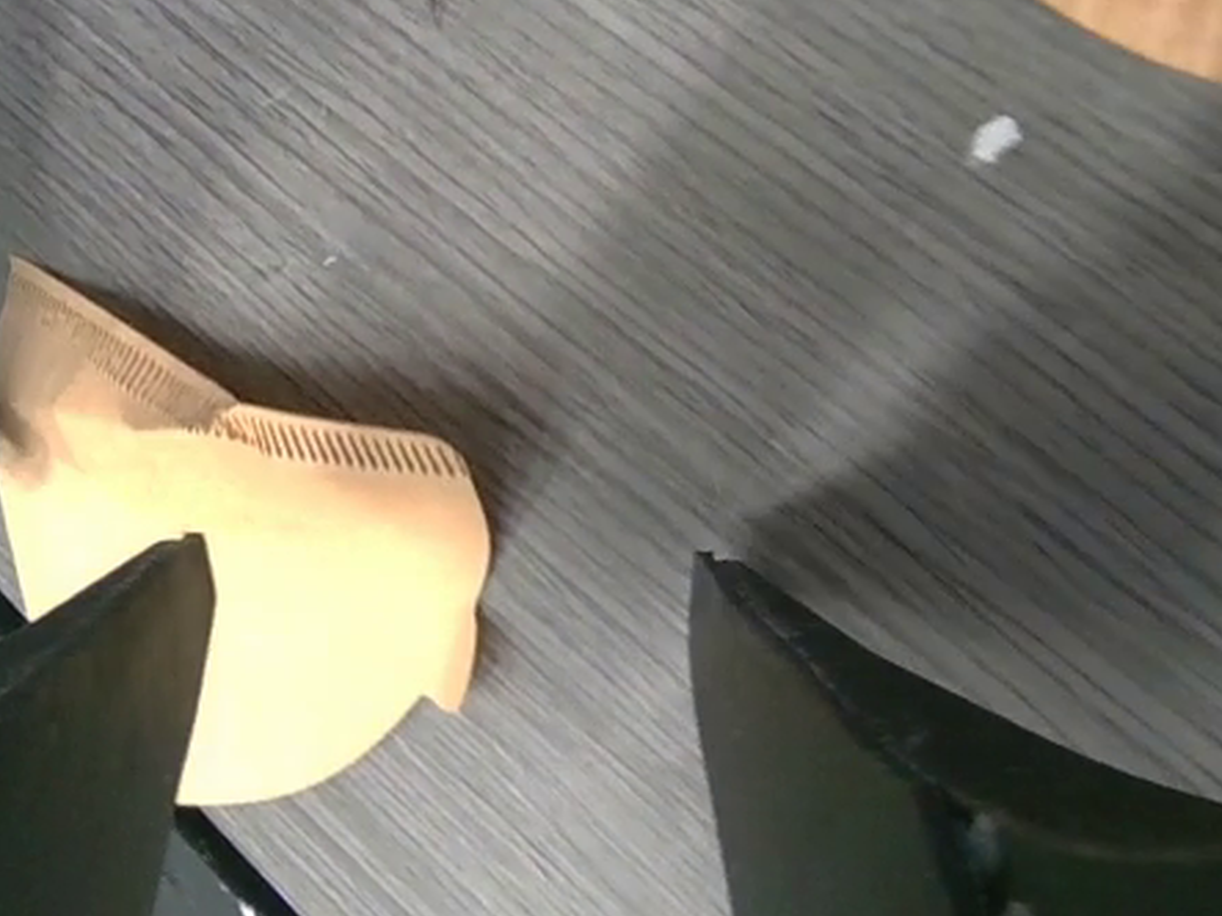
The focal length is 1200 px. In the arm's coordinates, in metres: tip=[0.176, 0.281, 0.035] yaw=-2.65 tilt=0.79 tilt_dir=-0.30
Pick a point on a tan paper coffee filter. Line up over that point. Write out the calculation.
Tan paper coffee filter: at (335, 511)
Spot straight below the gripper: (548, 511)
Error right in the image ≈ -0.032 m
Error up in the image ≈ -0.004 m
Image right, in the arm's axes = (cos(yaw), sin(yaw)) = (cos(-2.65), sin(-2.65)) = (-0.882, -0.472)
Image up, in the arm's axes = (-sin(yaw), cos(yaw)) = (0.472, -0.882)
Move = error right × image right + error up × image up = -0.032 × (-0.882, -0.472) + (-0.004) × (0.472, -0.882) = (0.026, 0.019) m
New position = tip + move = (0.176, 0.281) + (0.026, 0.019) = (0.202, 0.300) m
Distance to move = √(0.026² + 0.019²) = 0.032 m
Lined up before moving (within 0.02 m)? 0.032 ≥ 0.02, so no
